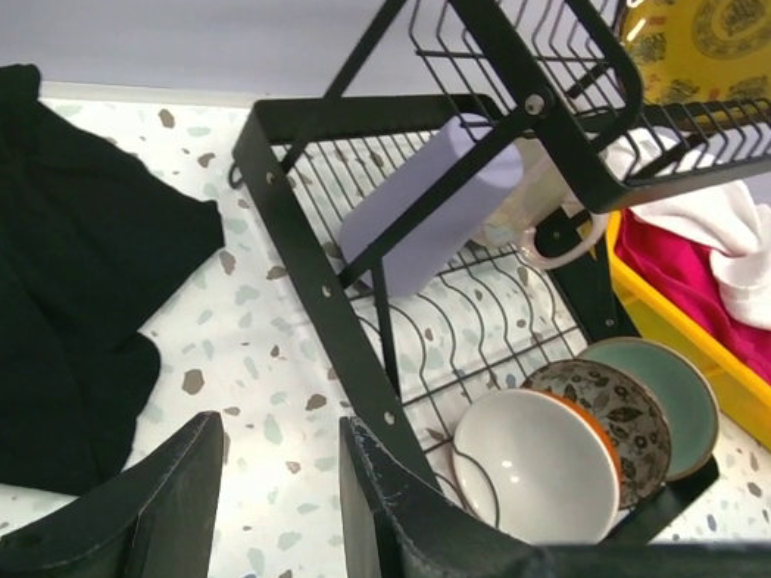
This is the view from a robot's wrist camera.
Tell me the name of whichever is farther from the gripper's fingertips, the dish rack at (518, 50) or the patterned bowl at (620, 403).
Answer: the patterned bowl
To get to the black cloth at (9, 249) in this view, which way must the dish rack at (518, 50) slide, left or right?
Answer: left
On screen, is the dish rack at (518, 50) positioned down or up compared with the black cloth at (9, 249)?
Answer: up
